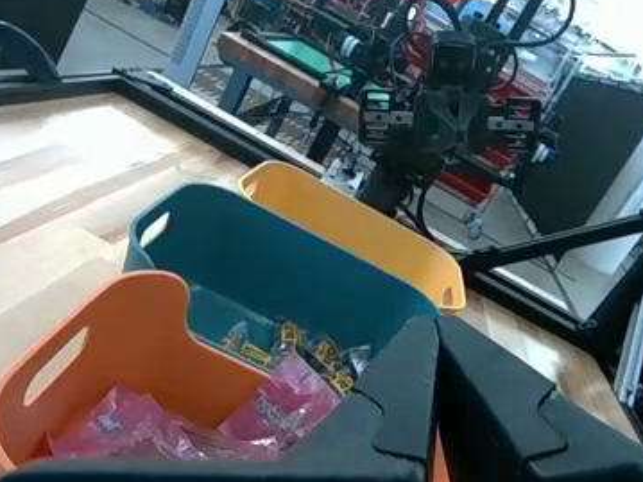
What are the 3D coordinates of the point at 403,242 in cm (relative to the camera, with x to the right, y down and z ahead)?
(8.2, 0.2, 56.4)

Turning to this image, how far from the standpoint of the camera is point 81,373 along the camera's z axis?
26.6 cm

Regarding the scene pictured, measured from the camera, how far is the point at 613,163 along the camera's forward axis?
393.5 centimetres

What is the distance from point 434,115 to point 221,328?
296 mm

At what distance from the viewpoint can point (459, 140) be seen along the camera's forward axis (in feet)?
1.826

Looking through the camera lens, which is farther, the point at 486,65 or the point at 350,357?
the point at 486,65

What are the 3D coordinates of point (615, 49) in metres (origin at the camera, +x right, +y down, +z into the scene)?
(2.187, -1.430, 4.093)

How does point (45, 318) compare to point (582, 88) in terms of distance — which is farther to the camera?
point (582, 88)

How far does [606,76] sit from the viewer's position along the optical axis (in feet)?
13.638

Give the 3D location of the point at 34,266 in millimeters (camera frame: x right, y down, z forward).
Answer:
(-183, 16, 394)

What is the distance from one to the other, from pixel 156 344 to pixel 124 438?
0.046 m

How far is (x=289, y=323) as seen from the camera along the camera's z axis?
1.483 feet

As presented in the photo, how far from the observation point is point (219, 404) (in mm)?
315

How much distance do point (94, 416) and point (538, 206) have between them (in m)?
4.533

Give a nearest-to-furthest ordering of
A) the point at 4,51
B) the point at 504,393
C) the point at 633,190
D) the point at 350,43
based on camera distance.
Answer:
1. the point at 504,393
2. the point at 4,51
3. the point at 350,43
4. the point at 633,190

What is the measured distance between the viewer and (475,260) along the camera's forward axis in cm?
76.7

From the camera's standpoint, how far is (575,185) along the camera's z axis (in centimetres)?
417.1

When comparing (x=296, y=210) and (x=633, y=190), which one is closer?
(x=296, y=210)

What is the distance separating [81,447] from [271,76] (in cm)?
170.8

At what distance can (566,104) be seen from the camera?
171.31 inches

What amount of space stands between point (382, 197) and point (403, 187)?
3.1cm

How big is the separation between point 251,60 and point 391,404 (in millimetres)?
1892

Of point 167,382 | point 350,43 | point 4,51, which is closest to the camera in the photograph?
point 167,382
